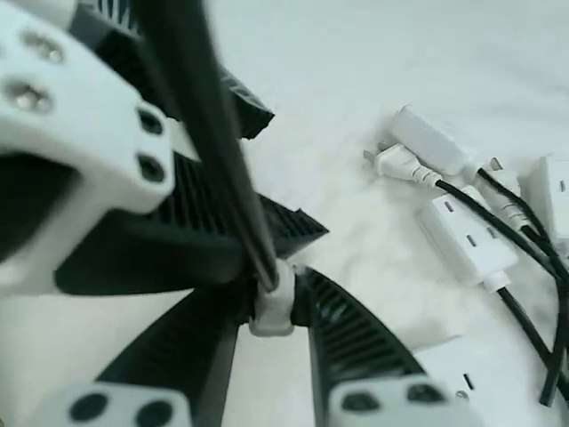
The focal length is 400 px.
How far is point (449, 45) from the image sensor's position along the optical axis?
11.77 inches

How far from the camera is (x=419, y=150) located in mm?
232

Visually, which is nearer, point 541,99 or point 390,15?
point 541,99

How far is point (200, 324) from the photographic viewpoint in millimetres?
100

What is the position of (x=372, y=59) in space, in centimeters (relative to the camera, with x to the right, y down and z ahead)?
(5.8, -11.4, 29.6)

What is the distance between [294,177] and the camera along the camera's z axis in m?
0.247

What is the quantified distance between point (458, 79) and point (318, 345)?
251mm

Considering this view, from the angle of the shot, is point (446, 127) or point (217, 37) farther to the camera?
point (217, 37)

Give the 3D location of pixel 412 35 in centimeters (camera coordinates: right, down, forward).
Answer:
(9.1, -13.6, 30.6)

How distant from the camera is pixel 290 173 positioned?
0.249 metres

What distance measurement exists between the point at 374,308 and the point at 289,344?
48 millimetres

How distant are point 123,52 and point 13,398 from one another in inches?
7.40

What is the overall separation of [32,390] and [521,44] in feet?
1.235

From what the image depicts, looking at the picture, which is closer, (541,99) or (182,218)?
(182,218)

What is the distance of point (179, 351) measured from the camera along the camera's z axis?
0.292ft

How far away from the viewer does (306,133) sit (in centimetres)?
26.4

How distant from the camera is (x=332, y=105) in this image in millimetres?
275

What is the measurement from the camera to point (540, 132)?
25.6 cm

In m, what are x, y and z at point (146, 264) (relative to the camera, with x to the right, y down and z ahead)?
(-0.026, 0.009, 0.072)

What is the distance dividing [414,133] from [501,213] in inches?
2.54

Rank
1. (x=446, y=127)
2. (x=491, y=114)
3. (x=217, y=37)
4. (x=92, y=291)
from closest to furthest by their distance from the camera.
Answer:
(x=92, y=291)
(x=446, y=127)
(x=491, y=114)
(x=217, y=37)

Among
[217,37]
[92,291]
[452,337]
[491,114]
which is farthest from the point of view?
[217,37]

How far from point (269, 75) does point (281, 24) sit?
0.056m
